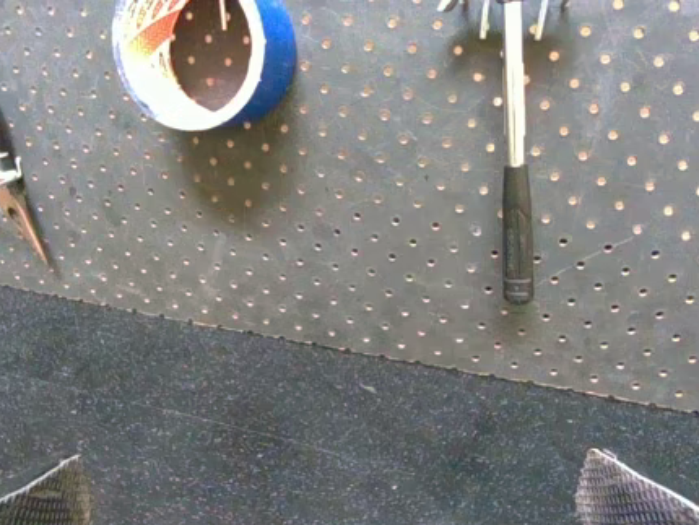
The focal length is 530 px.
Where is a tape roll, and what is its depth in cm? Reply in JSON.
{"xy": [192, 99], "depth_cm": 35.2}
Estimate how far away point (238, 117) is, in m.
0.322
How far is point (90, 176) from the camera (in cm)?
39.8
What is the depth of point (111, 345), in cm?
39.7
